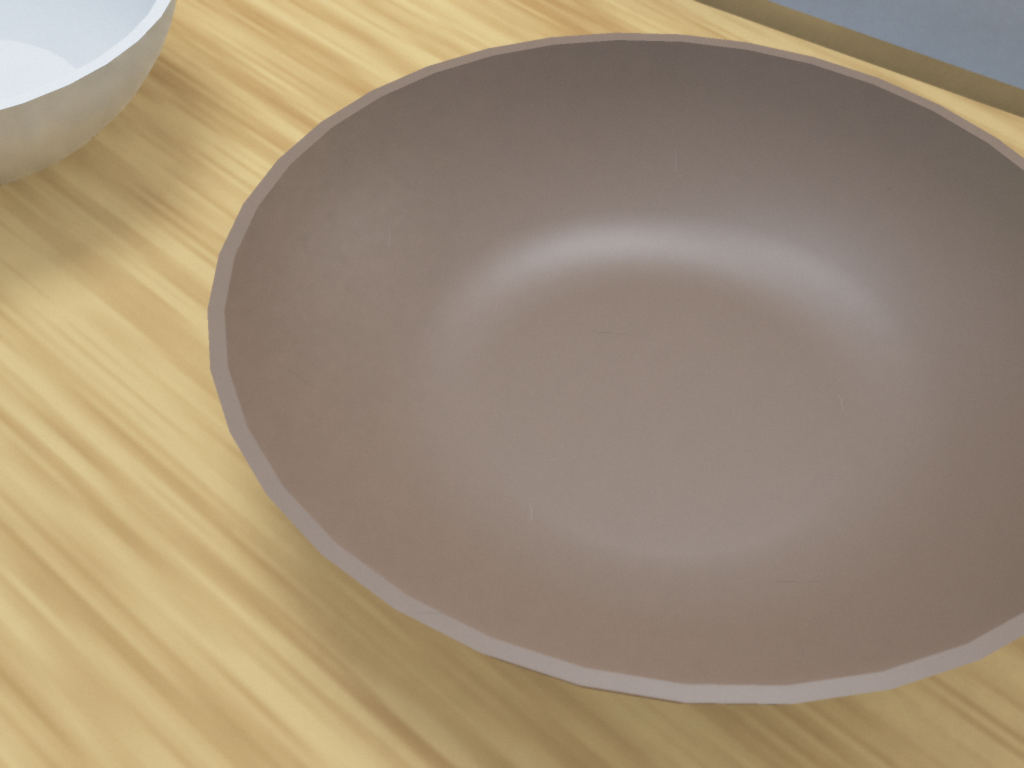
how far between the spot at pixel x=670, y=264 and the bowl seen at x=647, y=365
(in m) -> 0.032 metres.
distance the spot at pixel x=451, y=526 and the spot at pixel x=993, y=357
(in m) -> 0.113 metres.
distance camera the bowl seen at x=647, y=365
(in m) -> 0.287 metres.
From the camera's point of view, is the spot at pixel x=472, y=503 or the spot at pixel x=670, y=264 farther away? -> The spot at pixel x=670, y=264.
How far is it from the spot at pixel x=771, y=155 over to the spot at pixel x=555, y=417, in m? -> 0.084 metres.
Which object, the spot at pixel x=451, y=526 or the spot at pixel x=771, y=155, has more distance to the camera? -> The spot at pixel x=771, y=155.
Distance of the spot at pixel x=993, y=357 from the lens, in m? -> 0.277 metres.
